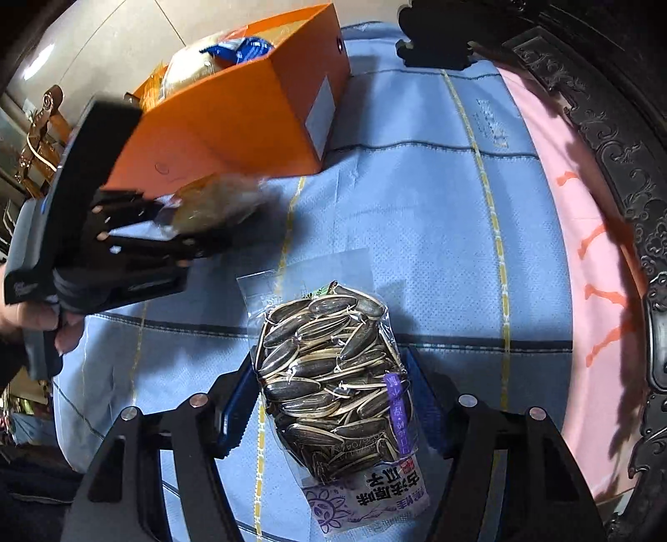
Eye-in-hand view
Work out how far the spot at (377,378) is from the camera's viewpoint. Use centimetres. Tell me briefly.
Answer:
10.1 centimeters from the camera.
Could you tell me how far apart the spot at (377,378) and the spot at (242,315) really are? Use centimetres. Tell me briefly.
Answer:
Looks like 11.0 centimeters.
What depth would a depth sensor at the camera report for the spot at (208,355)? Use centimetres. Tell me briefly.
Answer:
About 16.8 centimeters.
